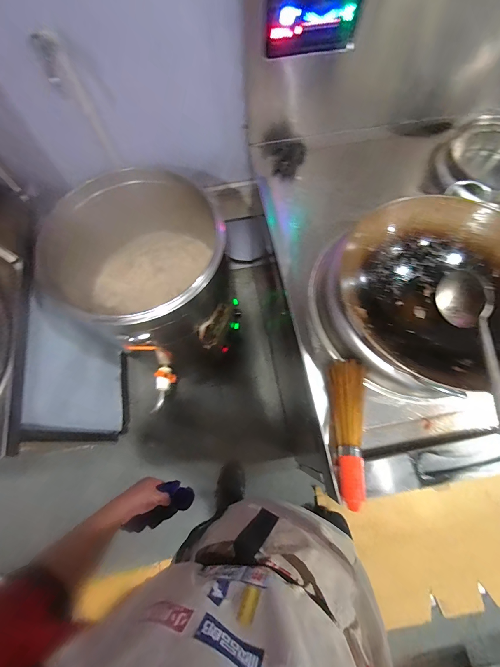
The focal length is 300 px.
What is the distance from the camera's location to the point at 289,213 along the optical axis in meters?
0.98

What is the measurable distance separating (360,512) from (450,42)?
225.3 centimetres

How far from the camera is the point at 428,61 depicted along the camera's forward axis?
1.45 m

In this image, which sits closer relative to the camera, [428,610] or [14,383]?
[14,383]

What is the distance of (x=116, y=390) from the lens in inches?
49.67

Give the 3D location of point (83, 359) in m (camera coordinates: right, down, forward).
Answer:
(-0.590, 0.093, 1.047)

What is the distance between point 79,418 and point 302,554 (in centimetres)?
87.8

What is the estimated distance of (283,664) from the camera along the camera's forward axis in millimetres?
230

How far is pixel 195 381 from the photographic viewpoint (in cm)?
150.8

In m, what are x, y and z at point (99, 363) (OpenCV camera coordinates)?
(-0.589, 0.118, 1.155)

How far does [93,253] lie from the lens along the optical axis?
3.497 ft

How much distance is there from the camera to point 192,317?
3.054ft

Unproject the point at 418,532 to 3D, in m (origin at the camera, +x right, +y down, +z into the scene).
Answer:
(0.751, 0.888, 1.319)

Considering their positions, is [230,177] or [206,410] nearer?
[230,177]

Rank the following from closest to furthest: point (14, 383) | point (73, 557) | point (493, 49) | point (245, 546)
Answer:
point (245, 546)
point (73, 557)
point (14, 383)
point (493, 49)

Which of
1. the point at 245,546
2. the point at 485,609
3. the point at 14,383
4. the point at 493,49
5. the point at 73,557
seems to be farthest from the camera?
the point at 493,49

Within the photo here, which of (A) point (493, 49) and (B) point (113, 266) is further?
(A) point (493, 49)

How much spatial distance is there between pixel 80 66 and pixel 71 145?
0.22 m

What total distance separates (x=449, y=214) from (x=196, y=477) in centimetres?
139.1

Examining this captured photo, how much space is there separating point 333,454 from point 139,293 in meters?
0.88

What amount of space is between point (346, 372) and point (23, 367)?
0.79 metres

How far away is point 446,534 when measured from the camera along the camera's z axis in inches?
51.62

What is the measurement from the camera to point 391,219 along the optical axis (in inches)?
29.27
